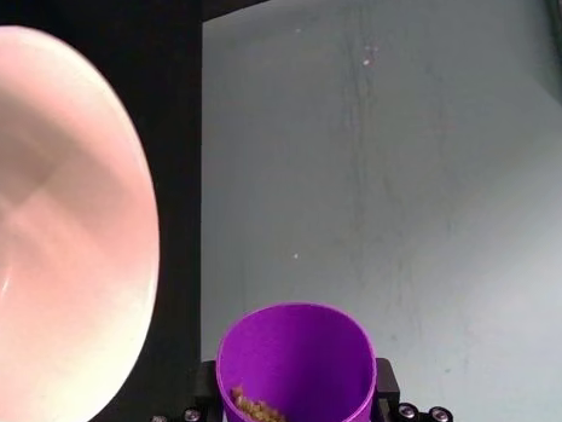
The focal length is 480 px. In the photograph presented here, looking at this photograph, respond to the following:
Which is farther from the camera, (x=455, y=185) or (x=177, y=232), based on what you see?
(x=455, y=185)

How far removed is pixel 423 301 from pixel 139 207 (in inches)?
22.14

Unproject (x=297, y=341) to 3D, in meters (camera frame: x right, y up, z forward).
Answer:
(0.006, -0.046, 0.170)

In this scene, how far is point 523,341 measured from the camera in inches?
25.83

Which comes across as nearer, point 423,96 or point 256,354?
point 256,354

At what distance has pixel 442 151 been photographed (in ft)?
2.43

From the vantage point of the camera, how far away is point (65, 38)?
0.29 meters

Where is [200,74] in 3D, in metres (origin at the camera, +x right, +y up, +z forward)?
(-0.088, 0.149, 0.512)

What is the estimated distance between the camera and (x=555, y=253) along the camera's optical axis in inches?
26.52

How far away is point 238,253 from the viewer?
2.536 ft

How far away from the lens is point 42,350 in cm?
18.7

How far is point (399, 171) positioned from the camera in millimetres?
746

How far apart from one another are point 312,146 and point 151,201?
58.3cm

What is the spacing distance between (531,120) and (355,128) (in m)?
0.26

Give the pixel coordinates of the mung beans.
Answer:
[259,409]

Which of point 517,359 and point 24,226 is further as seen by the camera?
point 517,359

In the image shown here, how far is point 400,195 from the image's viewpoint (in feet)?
2.42

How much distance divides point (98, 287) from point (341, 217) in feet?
1.86
